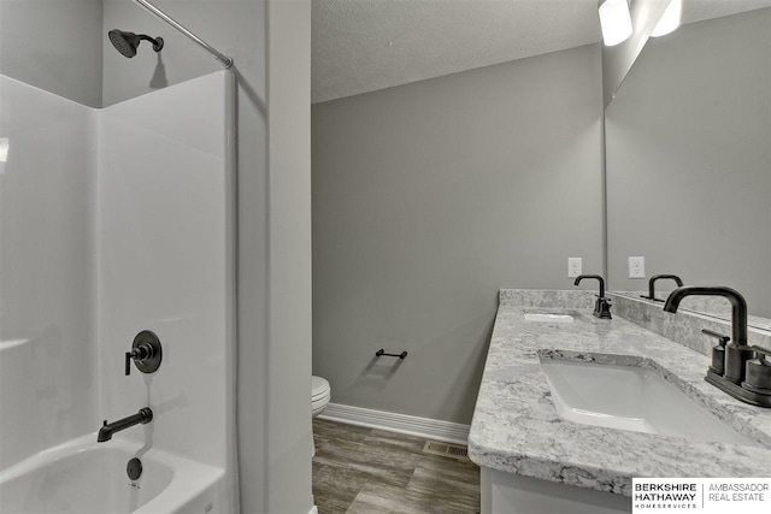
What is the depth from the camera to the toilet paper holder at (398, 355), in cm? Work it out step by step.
Edges: (375, 352), (407, 355)
Actual span across the view ~ 23.4 cm
Span in pixels = sqrt((407 - 375)**2 + (355 - 352)**2) = 32 px
Focal length ~ 330 px
Depth = focal length * actual span / span in pixels = 330 * 23.4 / 32 = 241.3 cm
